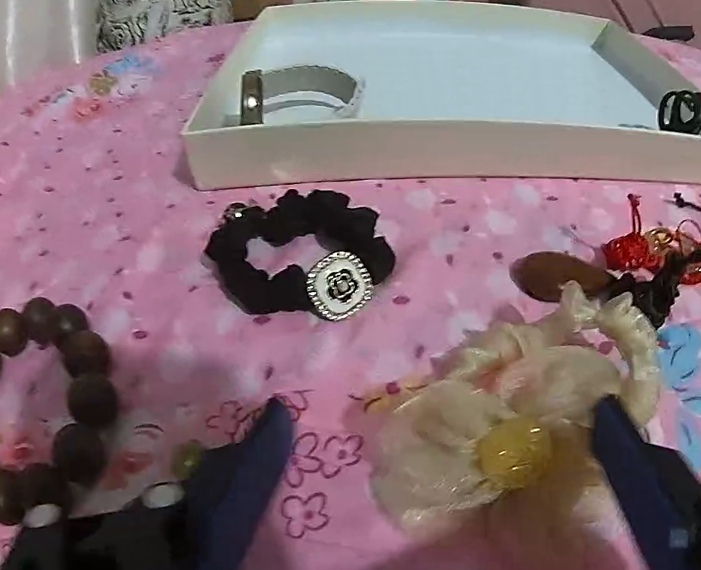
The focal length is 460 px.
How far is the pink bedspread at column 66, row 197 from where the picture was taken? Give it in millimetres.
about 233 millimetres
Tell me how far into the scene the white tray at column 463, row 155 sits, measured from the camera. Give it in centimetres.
about 20.9 centimetres
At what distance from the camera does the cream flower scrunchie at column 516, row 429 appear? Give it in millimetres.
about 102 millimetres
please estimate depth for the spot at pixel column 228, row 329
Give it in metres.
about 0.164 metres
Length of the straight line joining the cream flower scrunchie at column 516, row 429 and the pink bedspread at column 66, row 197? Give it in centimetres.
about 26.1 centimetres
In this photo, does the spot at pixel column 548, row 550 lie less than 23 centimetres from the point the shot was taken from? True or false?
true
